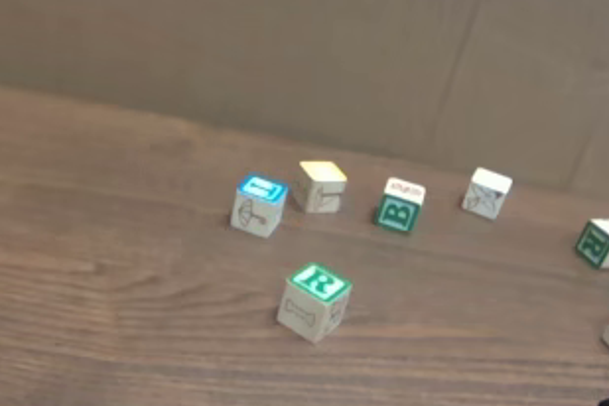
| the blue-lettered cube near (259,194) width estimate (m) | 0.035 |
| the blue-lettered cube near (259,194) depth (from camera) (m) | 0.450 |
